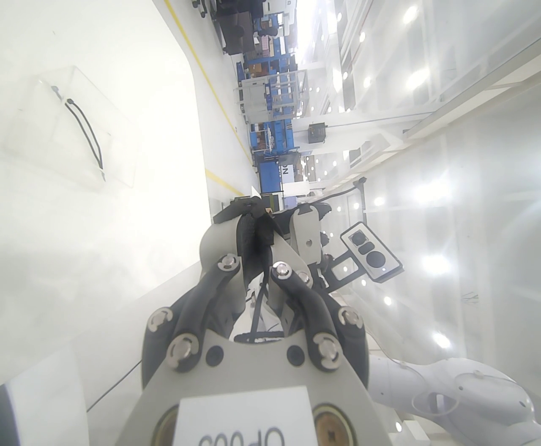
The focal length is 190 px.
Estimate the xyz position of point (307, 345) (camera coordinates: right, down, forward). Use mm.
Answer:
(16, 43, 65)

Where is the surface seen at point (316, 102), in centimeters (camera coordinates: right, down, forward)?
(168.5, -353.9, 561.0)

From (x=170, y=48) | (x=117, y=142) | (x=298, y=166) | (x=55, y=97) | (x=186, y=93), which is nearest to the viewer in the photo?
(x=55, y=97)

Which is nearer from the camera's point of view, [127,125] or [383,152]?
[127,125]

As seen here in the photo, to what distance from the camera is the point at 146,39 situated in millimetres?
368

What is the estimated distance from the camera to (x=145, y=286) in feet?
1.042

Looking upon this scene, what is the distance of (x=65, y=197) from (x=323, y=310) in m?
0.281

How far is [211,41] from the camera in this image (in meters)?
2.990

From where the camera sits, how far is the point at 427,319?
3.944 m

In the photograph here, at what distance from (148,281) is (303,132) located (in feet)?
19.576

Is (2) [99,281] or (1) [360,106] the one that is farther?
(1) [360,106]

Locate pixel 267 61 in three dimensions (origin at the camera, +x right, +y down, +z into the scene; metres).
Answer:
(0.193, -4.088, 4.821)

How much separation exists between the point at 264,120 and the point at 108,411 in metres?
5.879

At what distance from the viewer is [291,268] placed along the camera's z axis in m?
0.104

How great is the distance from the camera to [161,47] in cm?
42.1

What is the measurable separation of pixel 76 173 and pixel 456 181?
5195mm

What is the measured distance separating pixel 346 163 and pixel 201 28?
5061 millimetres

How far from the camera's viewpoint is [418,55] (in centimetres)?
370.8

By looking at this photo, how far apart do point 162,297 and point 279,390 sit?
156.8 cm

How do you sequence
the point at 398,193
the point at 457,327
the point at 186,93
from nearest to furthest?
the point at 186,93
the point at 457,327
the point at 398,193

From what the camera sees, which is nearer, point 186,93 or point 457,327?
point 186,93

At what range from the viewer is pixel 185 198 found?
472mm

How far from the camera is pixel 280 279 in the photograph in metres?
0.088
